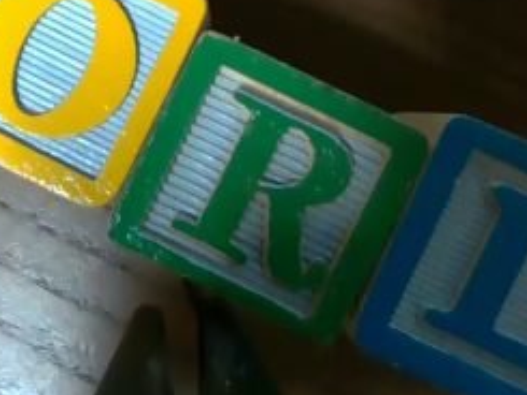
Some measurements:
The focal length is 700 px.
When handing tools across in bottom-to-top image order, which of the green block @ 276,170 or the cube @ 515,293 passes over first?
the cube
In the picture, if the cube @ 515,293 slid a little to the left, would the sideways gap between the cube @ 515,293 and the green block @ 276,170 widen?
no
Suppose the robot wants the cube @ 515,293 to leave its view as fast as possible. Should it rotate the camera right or left?
left
